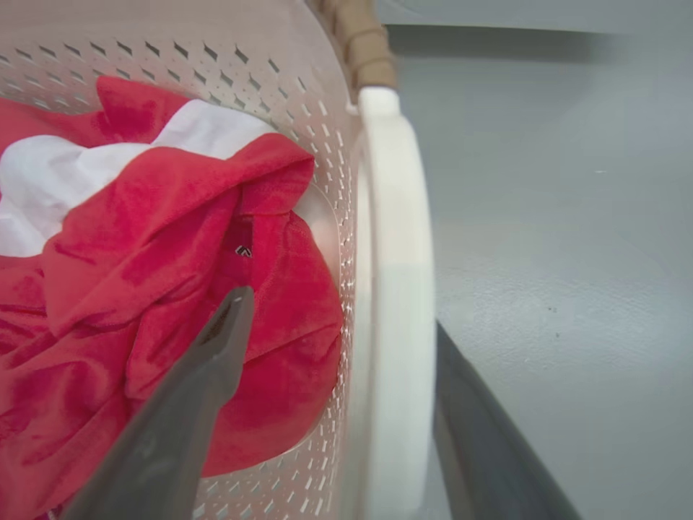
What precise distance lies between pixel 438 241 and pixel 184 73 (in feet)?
0.467

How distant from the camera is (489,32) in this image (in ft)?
0.654

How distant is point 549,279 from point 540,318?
0.021 m

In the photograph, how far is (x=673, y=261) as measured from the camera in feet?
0.570

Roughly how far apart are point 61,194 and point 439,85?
7.43 inches

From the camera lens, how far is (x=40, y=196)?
0.452ft

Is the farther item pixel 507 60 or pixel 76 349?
pixel 507 60

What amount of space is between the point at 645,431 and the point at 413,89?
21.2cm

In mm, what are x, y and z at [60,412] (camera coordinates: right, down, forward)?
(-100, 53, 114)

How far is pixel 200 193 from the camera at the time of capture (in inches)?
4.96

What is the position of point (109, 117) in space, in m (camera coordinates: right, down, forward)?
(-0.107, -0.065, 0.160)

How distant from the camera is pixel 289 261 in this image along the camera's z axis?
14.6 centimetres

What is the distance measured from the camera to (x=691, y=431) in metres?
0.163

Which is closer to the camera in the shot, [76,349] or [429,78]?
[76,349]

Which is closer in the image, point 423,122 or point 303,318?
point 303,318

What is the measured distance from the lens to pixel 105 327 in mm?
122

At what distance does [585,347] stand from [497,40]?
0.168 metres

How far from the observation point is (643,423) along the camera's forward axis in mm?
167

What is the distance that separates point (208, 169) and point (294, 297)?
5.9 centimetres

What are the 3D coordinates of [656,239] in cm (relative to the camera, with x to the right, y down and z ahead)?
(15.3, -1.0, 17.6)

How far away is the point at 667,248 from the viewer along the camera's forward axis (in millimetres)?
175
